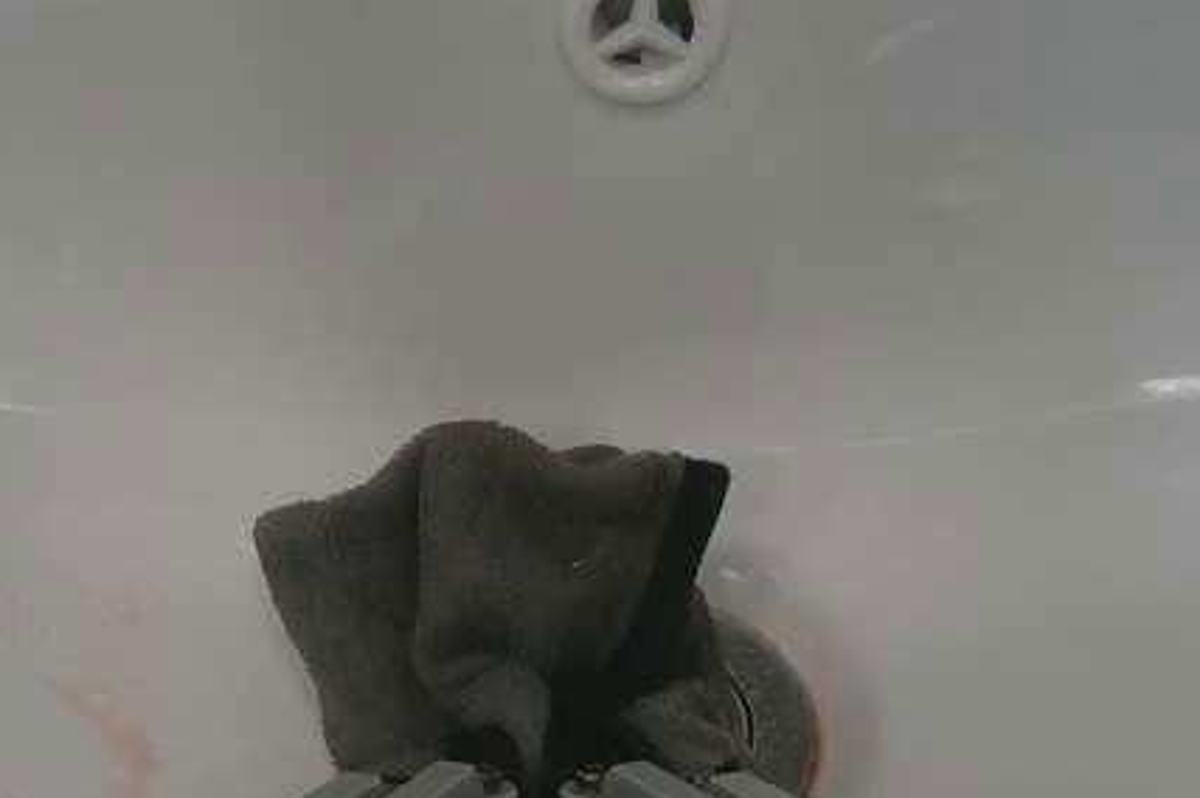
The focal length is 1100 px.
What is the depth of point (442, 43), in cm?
19.8
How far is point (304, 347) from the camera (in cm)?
23.9
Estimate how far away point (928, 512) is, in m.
0.223
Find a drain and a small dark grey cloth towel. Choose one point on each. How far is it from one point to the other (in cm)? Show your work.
Drain: at (642, 29), depth ≈ 19.1 cm
Small dark grey cloth towel: at (493, 602), depth ≈ 18.8 cm
Difference across the image ≈ 10.3 cm
Depth difference = 19.1 - 18.8 = 0.3 cm
Total distance = √(difference across the image² + depth difference²) = √(10.3² + 0.3²) = 10.3 cm
